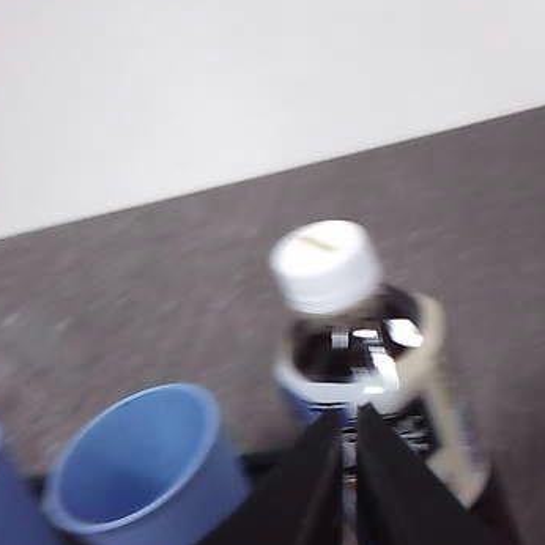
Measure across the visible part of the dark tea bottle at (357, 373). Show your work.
Actual span ≈ 5.5 cm
Endpoints: (285, 393), (442, 350)
Span in the image = √((442 − 285)² + (393 − 350)²) = 163 px
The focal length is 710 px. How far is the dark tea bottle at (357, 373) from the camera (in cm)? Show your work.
Distance from the camera = focal length × actual span ÷ span in the image = 710 × 5.5 ÷ 163 = 24.0 cm
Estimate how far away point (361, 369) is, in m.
0.23
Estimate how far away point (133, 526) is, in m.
0.29
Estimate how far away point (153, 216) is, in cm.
80.6
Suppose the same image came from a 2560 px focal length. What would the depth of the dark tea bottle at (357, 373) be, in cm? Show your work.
Distance from the camera = focal length × actual span ÷ span in the image = 2560 × 5.5 ÷ 163 = 86.4 cm
